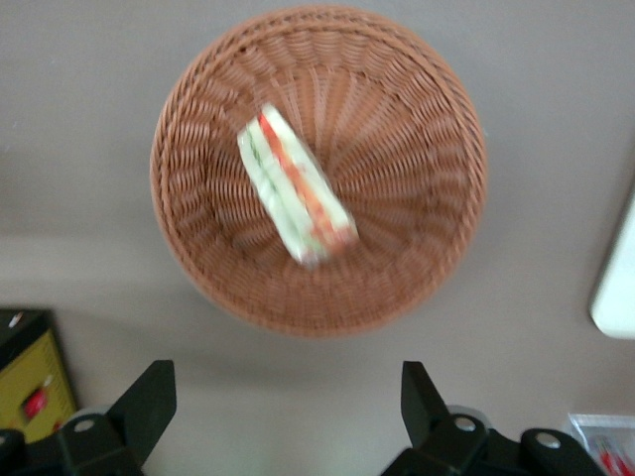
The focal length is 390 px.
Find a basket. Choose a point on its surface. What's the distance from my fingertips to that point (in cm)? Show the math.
Where the fingertips would meet: at (291, 366), depth ≈ 16.3 cm
Basket: at (437, 248), depth ≈ 37.2 cm
Forward = object depth − fingertip depth = 37.2 − 16.3 = 20.9 cm
Right of the fingertips ≈ 12.5 cm
Down from the fingertips ≈ -4.7 cm
Total distance = √(forward² + right² + down²) = √(20.9² + 12.5² + (-4.7)²) = 24.8 cm
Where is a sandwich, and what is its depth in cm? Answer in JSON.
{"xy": [296, 186], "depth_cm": 29.4}
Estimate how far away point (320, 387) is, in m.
0.486
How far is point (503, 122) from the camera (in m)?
0.362
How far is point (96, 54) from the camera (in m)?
0.348
